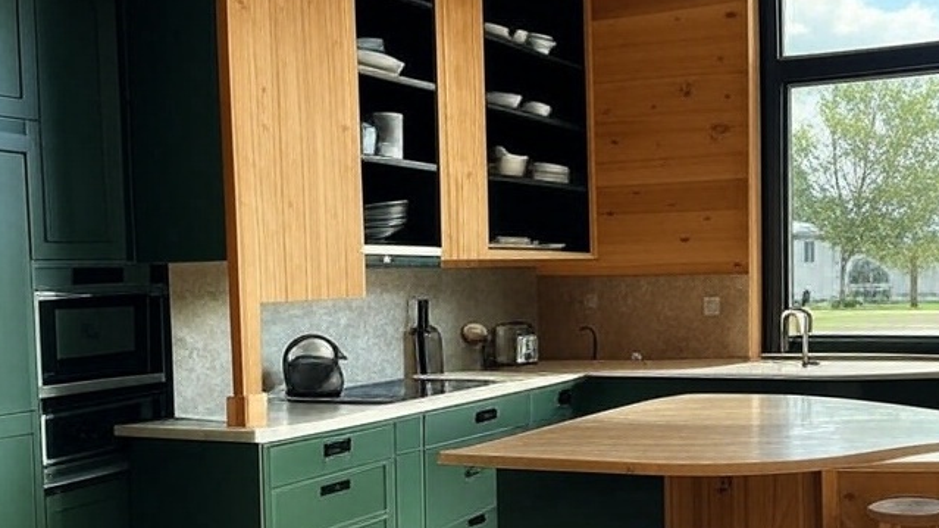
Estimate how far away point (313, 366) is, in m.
4.516
